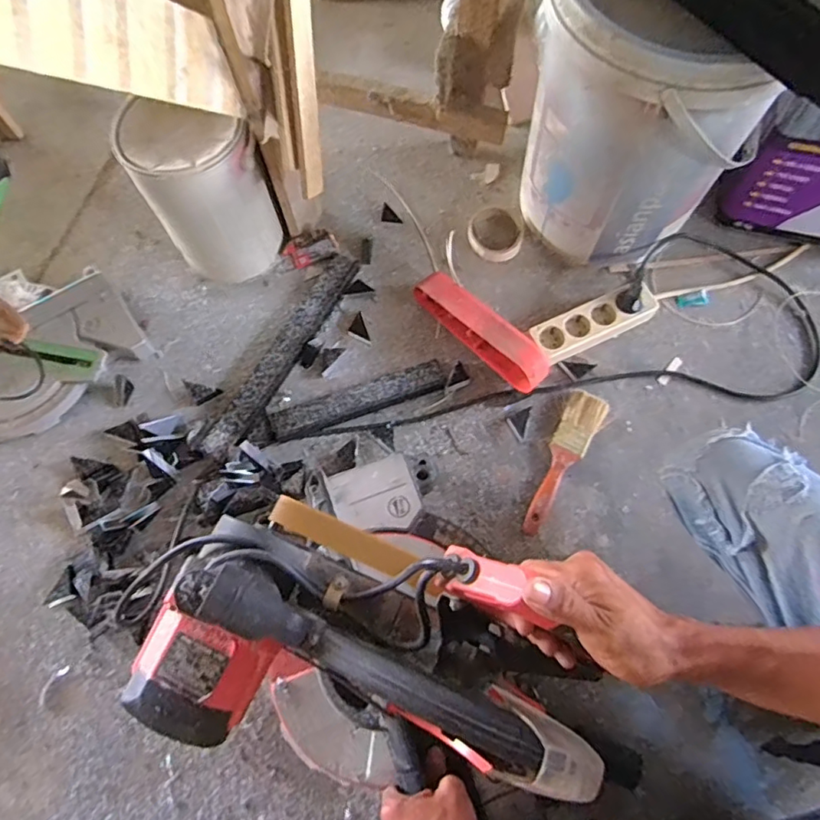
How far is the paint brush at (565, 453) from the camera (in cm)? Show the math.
Opposite edges: (581, 390), (534, 535)
Physical span across the line of sight ~ 21.6 cm
Span in pixels = sqrt((581 - 534)**2 + (535 - 390)**2) = 152 px
Focal length ~ 560 px
Depth = focal length * physical span / span in pixels = 560 * 21.6 / 152 = 79.6 cm
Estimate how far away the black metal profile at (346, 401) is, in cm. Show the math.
Opposite edges: (270, 429), (447, 373)
Physical span across the line of sight ~ 27.2 cm
Span in pixels = sqrt((447 - 270)**2 + (429 - 373)**2) = 186 px
Depth = focal length * physical span / span in pixels = 560 * 27.2 / 186 = 81.9 cm
